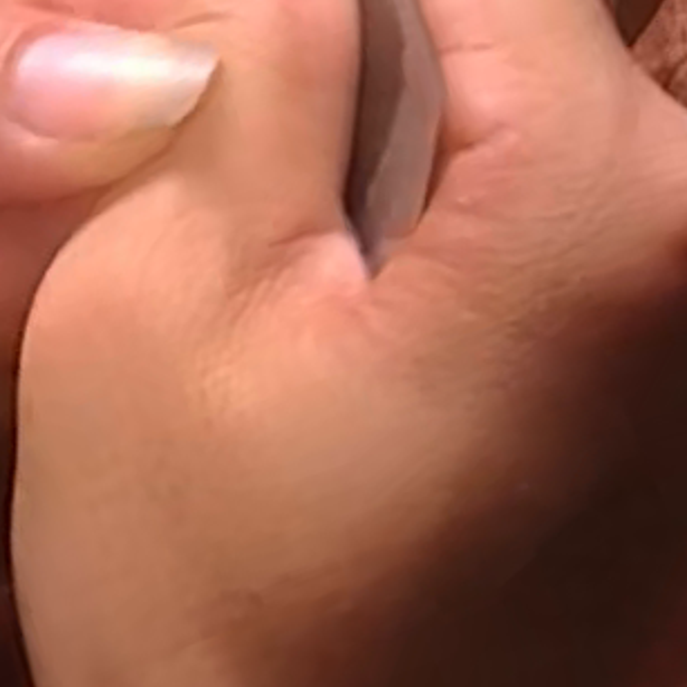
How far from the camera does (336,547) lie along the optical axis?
98 millimetres

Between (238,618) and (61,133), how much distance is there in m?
0.044

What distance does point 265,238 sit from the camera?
0.113m

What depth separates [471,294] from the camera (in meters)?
0.099

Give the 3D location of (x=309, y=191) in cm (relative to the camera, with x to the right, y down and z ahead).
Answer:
(-0.3, -1.3, 11.6)

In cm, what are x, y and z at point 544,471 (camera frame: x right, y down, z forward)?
(1.6, 1.0, 9.9)

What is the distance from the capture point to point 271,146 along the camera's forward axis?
0.377 ft

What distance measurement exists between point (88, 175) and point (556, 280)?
0.142 feet

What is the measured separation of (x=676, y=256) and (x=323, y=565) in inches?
1.41

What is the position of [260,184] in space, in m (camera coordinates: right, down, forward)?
(-0.007, -0.014, 0.114)

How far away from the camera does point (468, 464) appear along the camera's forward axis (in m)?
0.098

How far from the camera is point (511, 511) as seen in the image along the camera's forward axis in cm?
9.9

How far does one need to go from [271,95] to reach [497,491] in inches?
1.64

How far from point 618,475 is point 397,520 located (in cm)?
1.9

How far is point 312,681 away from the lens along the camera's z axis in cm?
10.0

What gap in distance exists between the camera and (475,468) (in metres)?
0.098

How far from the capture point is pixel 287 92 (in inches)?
4.59
